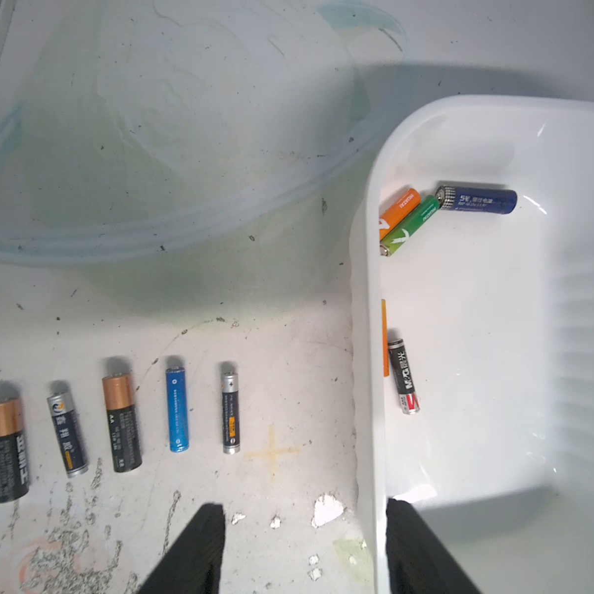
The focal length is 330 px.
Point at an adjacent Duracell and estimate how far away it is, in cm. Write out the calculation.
Position in the image: (3, 411)
Edges: (2, 399), (11, 500)
Span in the image = √((11 − 2)² + (500 − 399)²) = 101 px
Real span ≈ 4.9 cm
Distance = focal length × real span ÷ span in the image = 330 × 4.9 ÷ 101 = 16.0 cm
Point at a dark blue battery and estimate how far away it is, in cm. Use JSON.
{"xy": [174, 374], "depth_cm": 18.2}
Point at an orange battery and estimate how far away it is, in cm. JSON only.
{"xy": [409, 201], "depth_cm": 19.6}
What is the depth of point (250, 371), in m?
0.196
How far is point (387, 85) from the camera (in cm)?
20.1
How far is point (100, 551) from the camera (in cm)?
18.8
